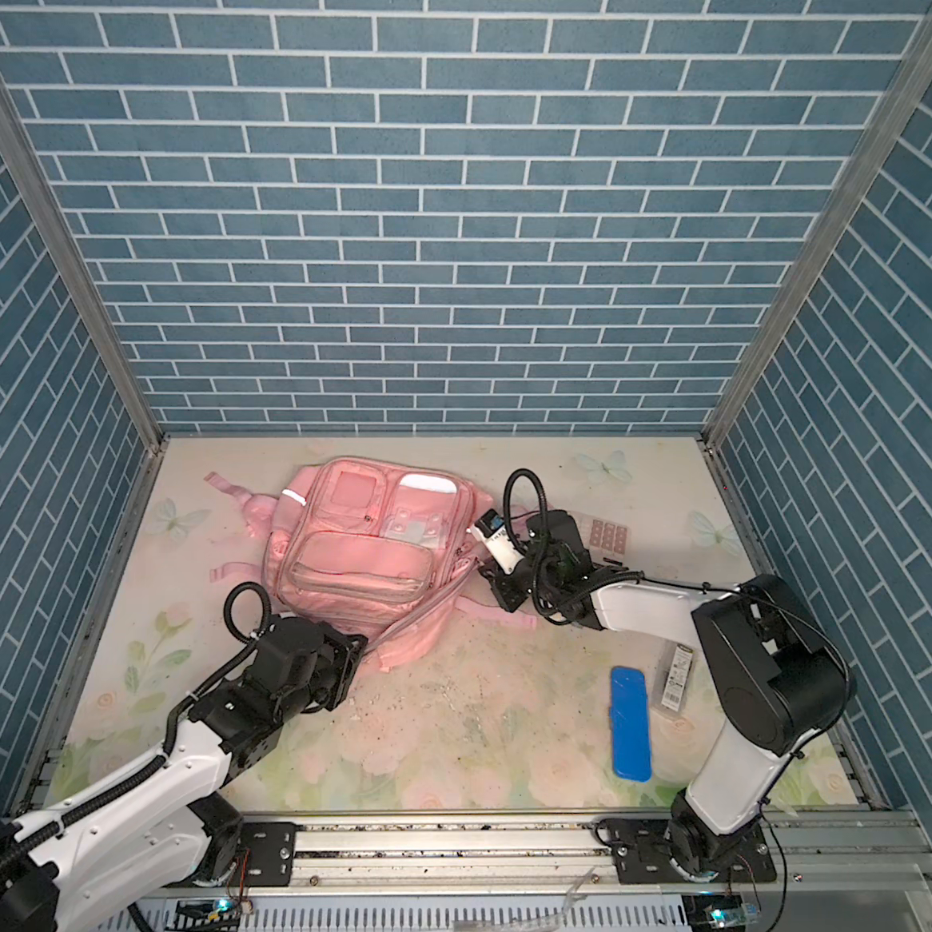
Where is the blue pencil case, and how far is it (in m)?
(630, 730), 0.854 m
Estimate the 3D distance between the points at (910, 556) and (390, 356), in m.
0.850
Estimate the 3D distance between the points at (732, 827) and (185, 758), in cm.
56.8
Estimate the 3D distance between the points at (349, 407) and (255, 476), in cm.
23.9
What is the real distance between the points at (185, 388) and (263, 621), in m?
0.699
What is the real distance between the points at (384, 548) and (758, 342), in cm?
78.7
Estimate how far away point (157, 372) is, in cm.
114.1
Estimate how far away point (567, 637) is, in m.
0.957
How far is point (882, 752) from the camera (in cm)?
84.0
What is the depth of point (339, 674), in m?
0.744
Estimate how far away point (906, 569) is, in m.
0.793
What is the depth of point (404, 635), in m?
0.842
